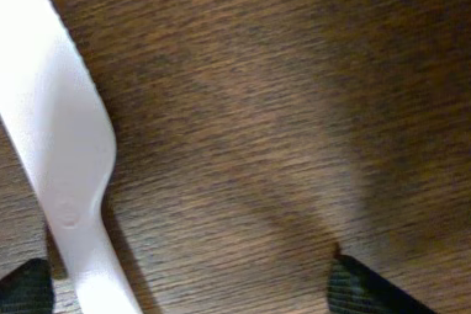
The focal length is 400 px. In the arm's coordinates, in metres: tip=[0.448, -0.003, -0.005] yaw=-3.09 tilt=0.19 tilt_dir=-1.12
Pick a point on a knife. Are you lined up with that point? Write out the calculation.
Knife: pixel (45, 111)
Spot straight below the gripper: (192, 268)
Gap right in the image ≈ -0.033 m
Gap up in the image ≈ 0.040 m
Image right, in the arm's axes = (cos(yaw), sin(yaw)) = (cos(-3.09), sin(-3.09)) = (-0.999, -0.052)
Image up, in the arm's axes = (-sin(yaw), cos(yaw)) = (0.052, -0.999)
Move = gap right * image right + gap up * image up = -0.033 * (-0.999, -0.052) + 0.040 * (0.052, -0.999) = (0.035, -0.038) m
Target = tip + move = (0.448, -0.003) + (0.035, -0.038) = (0.483, -0.041) m
Distance to move = sqrt(0.035^2 + (-0.038)^2) = 0.052 m
Lined up (within 0.02 m)? 0.052 >= 0.02, so no
